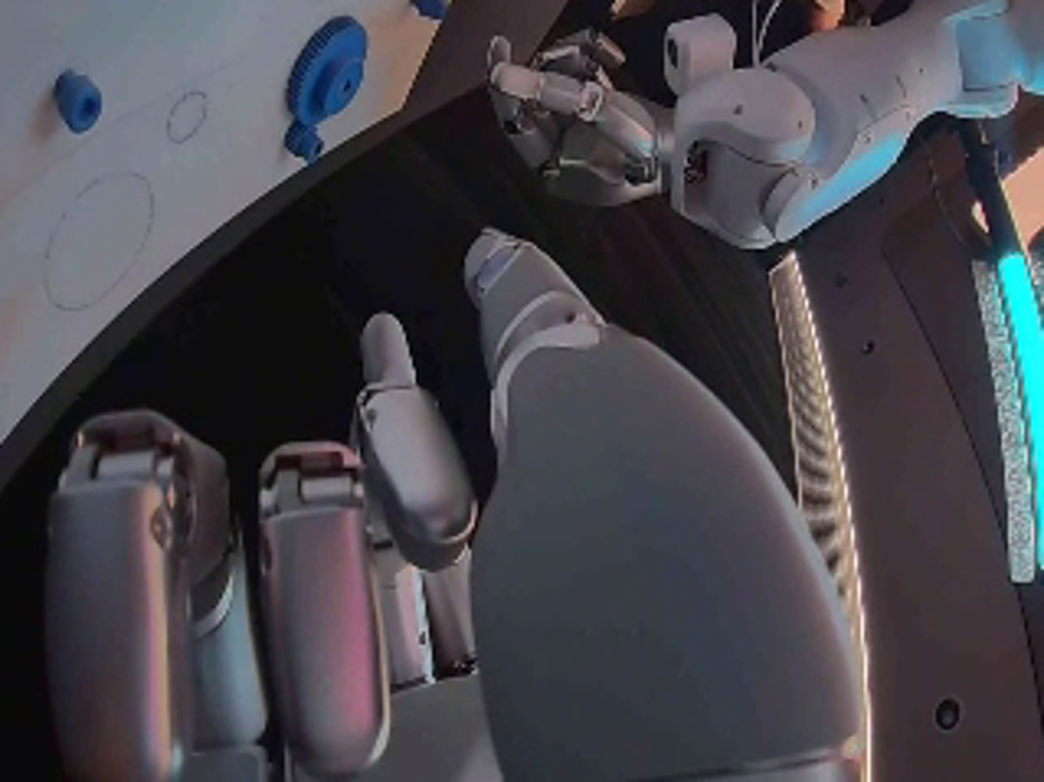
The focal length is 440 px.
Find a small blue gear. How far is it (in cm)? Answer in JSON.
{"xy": [332, 63], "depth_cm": 21.5}
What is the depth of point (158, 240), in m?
0.188
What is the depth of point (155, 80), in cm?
12.3
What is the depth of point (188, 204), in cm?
19.5
